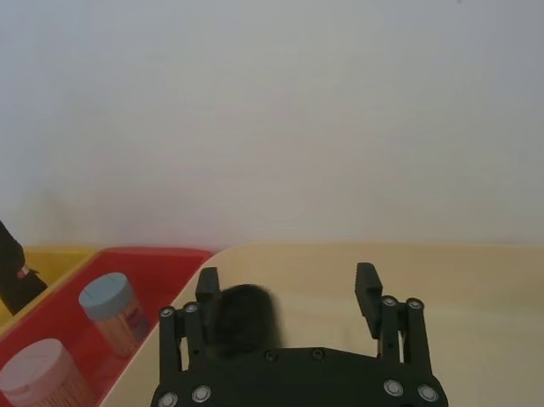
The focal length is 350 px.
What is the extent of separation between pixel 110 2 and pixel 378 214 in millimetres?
321

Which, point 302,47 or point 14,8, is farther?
point 14,8

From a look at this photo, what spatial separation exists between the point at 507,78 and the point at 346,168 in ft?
0.46

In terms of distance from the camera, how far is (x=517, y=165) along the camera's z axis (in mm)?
278

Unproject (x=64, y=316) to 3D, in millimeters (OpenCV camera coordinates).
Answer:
(-243, 132, 404)

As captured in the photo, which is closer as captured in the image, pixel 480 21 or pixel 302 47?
pixel 480 21

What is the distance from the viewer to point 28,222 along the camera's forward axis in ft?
1.72

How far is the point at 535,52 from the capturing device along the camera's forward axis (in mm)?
238

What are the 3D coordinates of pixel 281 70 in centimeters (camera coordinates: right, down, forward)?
(0.8, -11.4, 29.7)

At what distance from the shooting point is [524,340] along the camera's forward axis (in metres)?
0.30

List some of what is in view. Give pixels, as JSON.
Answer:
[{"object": "bag", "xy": [244, 316]}]

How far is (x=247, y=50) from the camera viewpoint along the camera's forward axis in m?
0.30

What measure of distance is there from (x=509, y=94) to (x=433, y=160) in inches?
2.80

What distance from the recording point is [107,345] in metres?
0.40

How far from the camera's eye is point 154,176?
40.0 cm

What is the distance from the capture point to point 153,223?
43.8cm

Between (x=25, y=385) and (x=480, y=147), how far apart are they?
407mm

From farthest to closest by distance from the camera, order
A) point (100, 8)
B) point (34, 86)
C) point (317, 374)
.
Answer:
point (34, 86)
point (100, 8)
point (317, 374)
